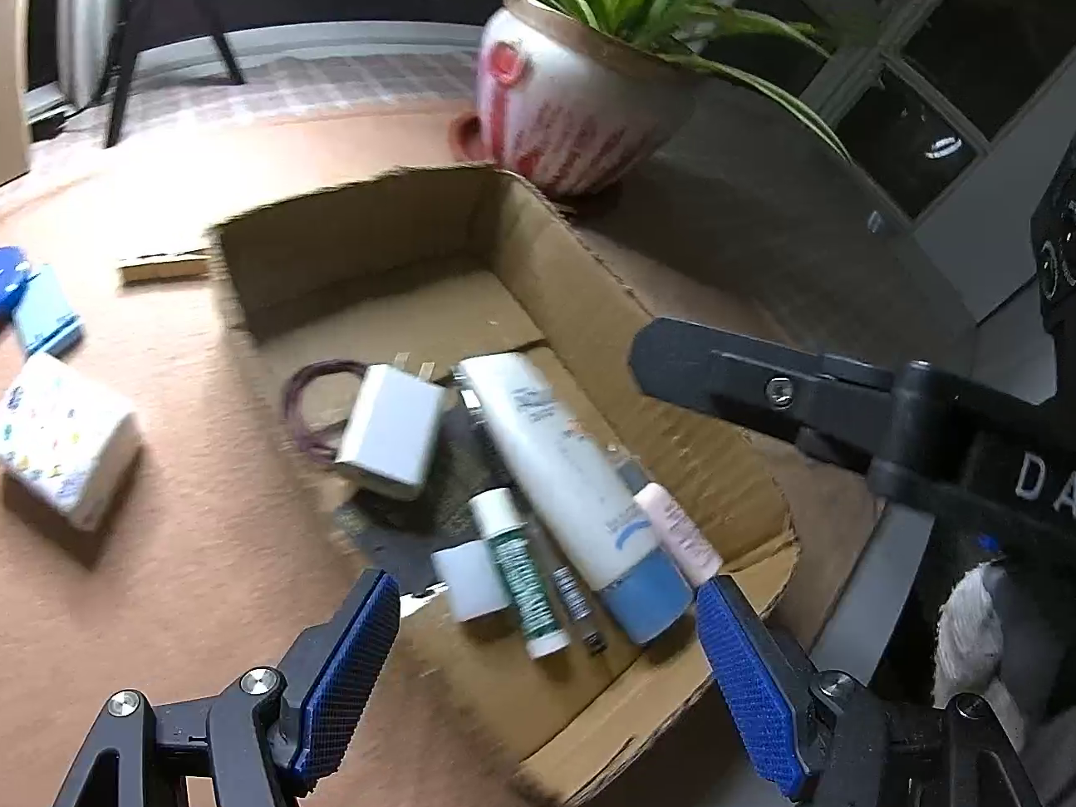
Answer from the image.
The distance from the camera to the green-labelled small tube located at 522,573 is 7.9 inches.
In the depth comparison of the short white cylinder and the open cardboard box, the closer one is the short white cylinder.
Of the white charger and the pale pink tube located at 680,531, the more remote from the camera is the pale pink tube.
